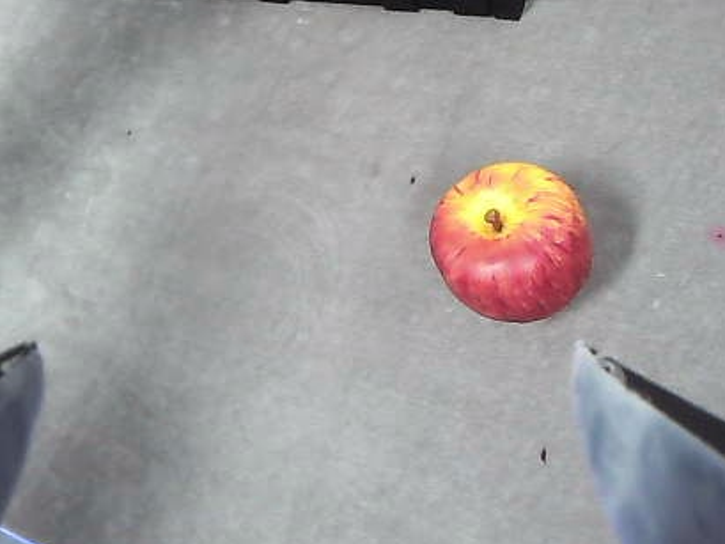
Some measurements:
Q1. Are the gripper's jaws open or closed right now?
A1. They're open.

Q2. Can you tell if the apple at [509, 241] is more than 46 cm away from the camera? Yes or no?
A2. no

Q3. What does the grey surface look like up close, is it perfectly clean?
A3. No, it's a mottled grey with a few small dark specks and a pinkish mark on it.

Q4. what depth is the surface at [123, 31] at
[cm] Leave out the unit.
A4. 59.2

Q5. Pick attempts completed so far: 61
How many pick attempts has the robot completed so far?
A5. 61 pick attempts

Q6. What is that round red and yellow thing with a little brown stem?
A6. It's an apple, or a realistic imitation of one.

